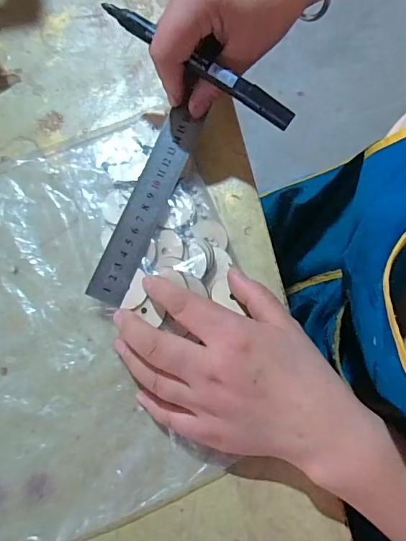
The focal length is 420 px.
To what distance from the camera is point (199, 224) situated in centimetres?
33.8

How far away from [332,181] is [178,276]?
10.21 inches

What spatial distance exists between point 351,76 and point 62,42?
39.82 inches

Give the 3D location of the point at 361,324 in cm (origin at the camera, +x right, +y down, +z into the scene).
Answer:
(11.7, 4.0, 30.6)

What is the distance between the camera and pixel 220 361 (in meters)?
0.260

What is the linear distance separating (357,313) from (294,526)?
0.158 meters

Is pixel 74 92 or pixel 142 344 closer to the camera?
pixel 142 344

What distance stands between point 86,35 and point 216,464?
388 millimetres

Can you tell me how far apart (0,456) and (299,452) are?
0.216m

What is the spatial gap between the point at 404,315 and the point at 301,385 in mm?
83

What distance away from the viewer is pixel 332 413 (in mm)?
253

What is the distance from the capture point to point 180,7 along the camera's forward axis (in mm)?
275

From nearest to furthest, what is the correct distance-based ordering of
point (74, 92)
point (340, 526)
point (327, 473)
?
point (327, 473) < point (340, 526) < point (74, 92)

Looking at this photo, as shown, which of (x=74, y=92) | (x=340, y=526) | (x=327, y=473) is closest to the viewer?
(x=327, y=473)

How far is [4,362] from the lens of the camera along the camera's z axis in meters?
0.322

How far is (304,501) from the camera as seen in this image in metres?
0.297

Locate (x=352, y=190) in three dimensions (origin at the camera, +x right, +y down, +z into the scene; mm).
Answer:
(166, -89, 462)

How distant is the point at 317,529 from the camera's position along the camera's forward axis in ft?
0.958

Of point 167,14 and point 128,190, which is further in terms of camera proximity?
point 128,190

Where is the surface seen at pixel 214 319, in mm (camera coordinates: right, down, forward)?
(8, 31, 269)

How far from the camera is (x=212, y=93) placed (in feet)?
1.039

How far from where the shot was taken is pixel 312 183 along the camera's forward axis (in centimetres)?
50.8

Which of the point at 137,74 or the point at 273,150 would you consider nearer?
the point at 137,74
